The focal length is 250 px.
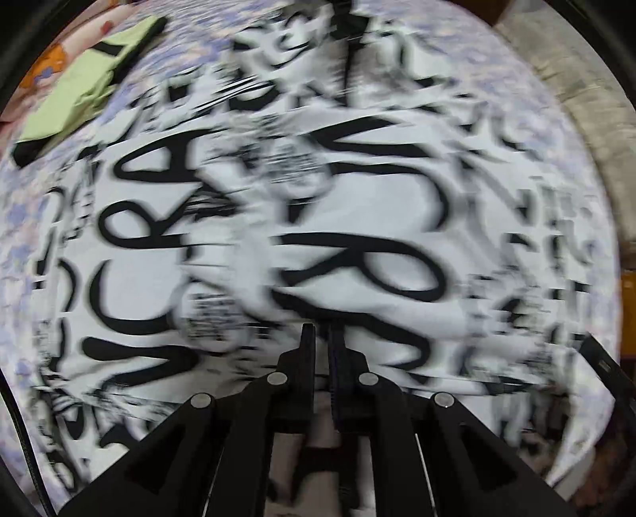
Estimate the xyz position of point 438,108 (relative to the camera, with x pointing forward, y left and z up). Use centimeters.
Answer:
(18.3, -12.1, 15.9)

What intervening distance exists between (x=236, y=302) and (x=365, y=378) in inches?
3.37

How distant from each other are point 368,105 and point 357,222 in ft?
0.394

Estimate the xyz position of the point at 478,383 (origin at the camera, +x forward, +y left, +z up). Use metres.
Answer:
(0.142, -0.124, -0.088)

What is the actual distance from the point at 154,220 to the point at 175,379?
0.108 m

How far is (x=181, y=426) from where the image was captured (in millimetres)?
54

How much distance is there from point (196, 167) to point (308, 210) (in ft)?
0.291

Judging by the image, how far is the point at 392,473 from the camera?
0.039m

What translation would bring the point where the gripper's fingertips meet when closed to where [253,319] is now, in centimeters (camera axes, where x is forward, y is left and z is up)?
(0.5, 3.6, 0.6)

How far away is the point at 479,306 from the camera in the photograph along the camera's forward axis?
0.152 metres

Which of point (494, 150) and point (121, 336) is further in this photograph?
point (494, 150)

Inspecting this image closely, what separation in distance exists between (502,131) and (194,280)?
13.48 inches

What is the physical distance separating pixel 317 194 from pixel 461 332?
0.138m

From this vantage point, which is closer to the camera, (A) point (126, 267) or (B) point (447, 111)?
(A) point (126, 267)

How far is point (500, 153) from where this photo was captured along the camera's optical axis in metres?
0.187

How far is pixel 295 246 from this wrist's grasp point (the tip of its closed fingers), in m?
0.053

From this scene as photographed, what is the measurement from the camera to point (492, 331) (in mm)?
150

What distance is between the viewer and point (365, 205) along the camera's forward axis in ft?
0.515

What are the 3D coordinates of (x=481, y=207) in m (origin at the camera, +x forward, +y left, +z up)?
(0.170, -0.141, 0.053)

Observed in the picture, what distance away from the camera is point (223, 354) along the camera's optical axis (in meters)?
0.139

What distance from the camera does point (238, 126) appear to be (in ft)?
0.522

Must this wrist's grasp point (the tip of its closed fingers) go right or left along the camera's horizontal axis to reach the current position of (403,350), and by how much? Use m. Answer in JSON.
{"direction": "right", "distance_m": 0.054}

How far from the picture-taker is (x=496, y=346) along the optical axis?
148 millimetres

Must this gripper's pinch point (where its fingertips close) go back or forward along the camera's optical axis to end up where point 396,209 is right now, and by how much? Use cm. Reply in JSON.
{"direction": "forward", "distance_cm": 2.8}

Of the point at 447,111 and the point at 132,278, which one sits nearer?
the point at 132,278
